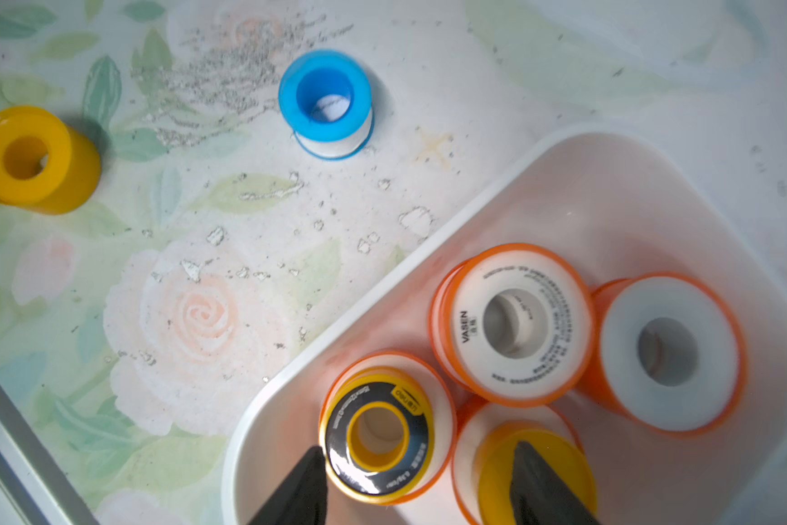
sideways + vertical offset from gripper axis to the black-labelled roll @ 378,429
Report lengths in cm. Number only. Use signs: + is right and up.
(-1.8, -4.2)

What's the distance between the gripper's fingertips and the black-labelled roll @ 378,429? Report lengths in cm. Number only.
6.3

